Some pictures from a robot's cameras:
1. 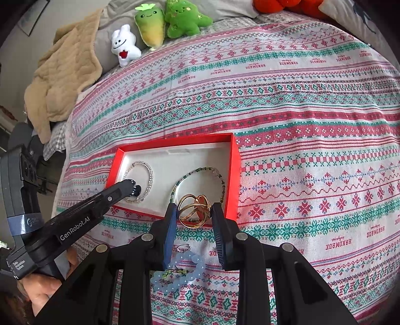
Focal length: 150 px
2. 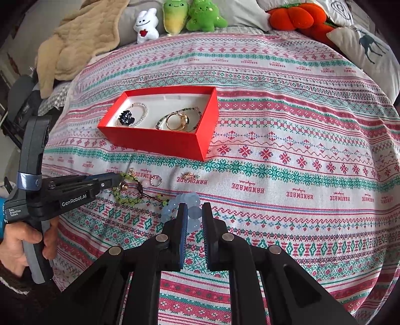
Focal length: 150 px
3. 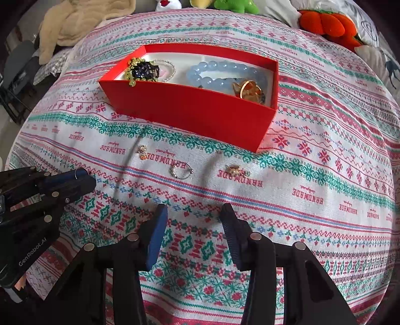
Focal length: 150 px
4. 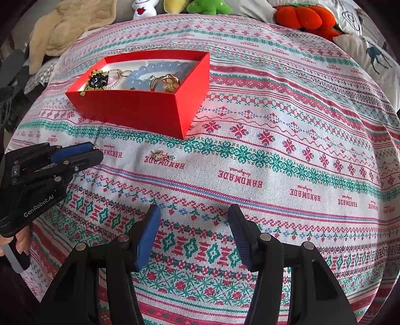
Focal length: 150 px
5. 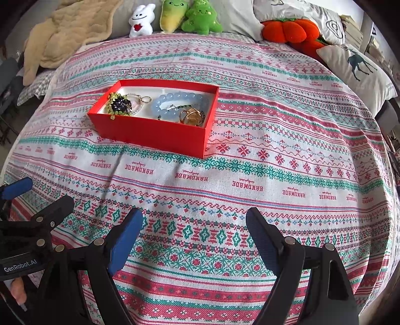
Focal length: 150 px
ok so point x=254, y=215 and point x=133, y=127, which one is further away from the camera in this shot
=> point x=133, y=127
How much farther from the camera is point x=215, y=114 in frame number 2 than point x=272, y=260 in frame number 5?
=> 15.1cm
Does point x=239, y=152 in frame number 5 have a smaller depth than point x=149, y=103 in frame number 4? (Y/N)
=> N
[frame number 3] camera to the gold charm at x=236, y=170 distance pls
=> about 13.4cm
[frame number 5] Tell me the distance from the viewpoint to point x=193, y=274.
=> about 13.0cm
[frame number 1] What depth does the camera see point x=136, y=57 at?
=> about 46.8cm
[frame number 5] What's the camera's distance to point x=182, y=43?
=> about 34.2cm
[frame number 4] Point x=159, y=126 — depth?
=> about 14.7cm
